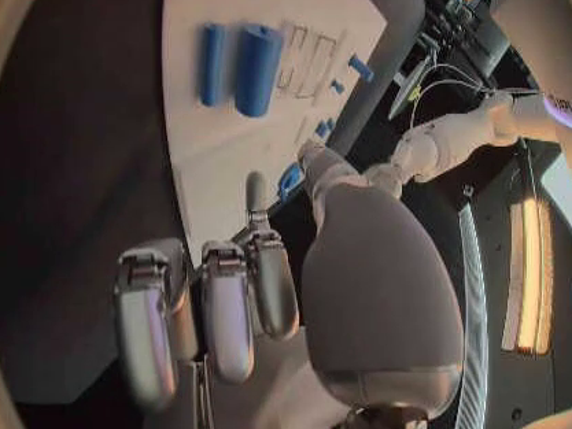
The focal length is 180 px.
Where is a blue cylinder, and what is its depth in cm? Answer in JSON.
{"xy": [261, 45], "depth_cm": 10.7}
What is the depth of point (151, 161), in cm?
12.3
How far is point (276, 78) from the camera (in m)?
0.16
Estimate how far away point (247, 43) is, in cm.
10.8
